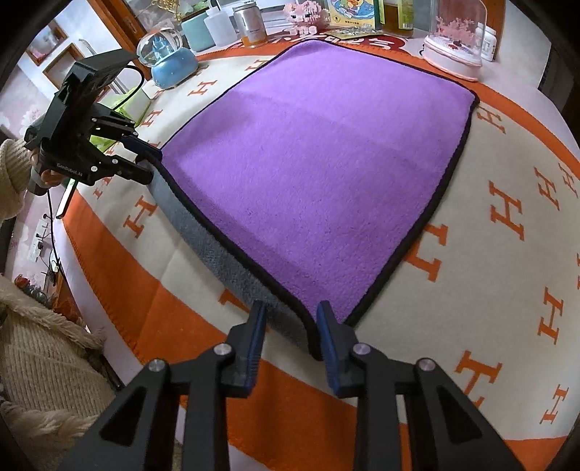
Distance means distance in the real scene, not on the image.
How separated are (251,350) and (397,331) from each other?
95mm

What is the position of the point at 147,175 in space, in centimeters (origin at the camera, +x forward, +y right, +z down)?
(19.2, -15.3, -7.8)

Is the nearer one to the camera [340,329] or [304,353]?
[340,329]

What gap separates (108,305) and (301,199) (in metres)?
0.23

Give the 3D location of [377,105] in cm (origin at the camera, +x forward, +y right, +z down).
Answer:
(17.9, 8.8, -14.6)

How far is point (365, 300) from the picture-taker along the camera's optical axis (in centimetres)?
13.0

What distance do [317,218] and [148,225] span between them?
17.4cm

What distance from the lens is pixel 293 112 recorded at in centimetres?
19.6

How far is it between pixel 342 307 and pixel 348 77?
0.837 feet

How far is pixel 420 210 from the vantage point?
139mm

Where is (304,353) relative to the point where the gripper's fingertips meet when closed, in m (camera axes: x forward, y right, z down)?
(0.002, 0.008, 0.030)

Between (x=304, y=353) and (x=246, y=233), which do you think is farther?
(x=246, y=233)

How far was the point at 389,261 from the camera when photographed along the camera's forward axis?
0.440ft

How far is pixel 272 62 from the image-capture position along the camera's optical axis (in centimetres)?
24.6

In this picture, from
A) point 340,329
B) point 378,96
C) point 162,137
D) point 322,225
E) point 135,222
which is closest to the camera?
point 340,329

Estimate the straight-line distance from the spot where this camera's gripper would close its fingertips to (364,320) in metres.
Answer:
0.05

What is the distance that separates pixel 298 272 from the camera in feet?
0.47

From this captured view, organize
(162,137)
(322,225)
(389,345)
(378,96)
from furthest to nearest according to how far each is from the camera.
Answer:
(162,137), (378,96), (322,225), (389,345)

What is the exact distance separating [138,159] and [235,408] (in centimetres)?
27.8

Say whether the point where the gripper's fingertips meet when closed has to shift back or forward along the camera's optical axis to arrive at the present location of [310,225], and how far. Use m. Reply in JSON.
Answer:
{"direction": "forward", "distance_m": 0.025}

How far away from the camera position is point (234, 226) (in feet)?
0.55

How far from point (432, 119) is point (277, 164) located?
165 millimetres

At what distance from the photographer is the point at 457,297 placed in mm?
118

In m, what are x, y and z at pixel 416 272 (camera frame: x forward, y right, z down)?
(0.131, 0.084, 0.016)

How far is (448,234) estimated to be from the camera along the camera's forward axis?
0.435 feet

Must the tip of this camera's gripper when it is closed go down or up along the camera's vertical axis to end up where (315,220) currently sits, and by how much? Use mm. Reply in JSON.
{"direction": "up", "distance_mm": 56}
